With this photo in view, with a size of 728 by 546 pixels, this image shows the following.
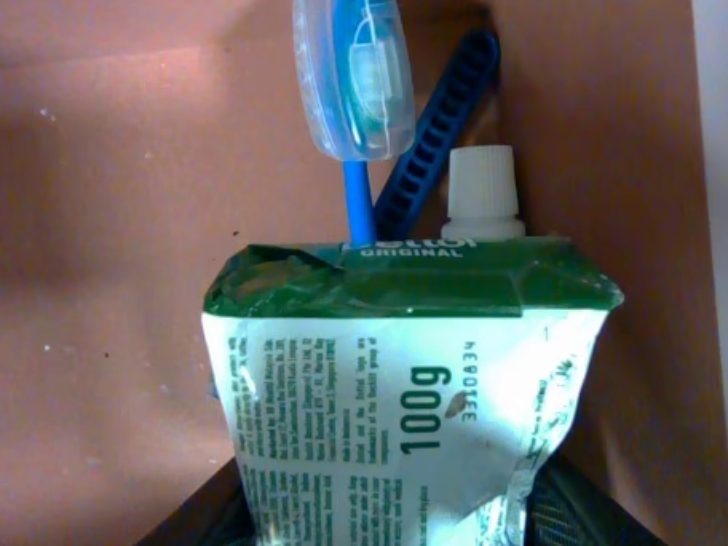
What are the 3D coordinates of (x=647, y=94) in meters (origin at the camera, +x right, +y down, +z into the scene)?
(0.044, -0.027, 0.076)

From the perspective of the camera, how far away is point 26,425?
14.5 cm

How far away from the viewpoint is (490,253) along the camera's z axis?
0.069m

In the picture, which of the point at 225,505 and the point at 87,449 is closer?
the point at 225,505

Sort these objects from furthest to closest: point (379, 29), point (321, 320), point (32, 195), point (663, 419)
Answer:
point (32, 195) → point (379, 29) → point (663, 419) → point (321, 320)

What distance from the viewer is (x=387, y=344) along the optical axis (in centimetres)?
6.4

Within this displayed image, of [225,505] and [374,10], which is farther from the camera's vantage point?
[374,10]

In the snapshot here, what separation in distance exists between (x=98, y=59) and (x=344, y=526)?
0.129 m

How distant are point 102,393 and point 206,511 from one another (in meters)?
0.093

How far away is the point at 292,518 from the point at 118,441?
0.314 feet

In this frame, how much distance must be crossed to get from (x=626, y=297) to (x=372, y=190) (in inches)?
2.92

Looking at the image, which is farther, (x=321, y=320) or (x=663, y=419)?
(x=663, y=419)

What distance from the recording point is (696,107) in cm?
6.6

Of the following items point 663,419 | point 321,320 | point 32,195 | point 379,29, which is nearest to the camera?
point 321,320

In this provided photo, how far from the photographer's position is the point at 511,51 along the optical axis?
130 mm

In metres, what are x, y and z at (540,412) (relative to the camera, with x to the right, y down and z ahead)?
(0.023, 0.018, 0.066)

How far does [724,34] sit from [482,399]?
0.055 meters

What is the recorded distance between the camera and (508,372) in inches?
2.52

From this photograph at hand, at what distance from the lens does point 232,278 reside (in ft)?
0.226

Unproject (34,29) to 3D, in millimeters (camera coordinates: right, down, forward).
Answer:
(-76, -56, 125)

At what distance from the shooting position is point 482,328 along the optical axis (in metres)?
0.062

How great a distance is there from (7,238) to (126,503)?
0.257ft

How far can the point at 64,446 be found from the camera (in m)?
0.146
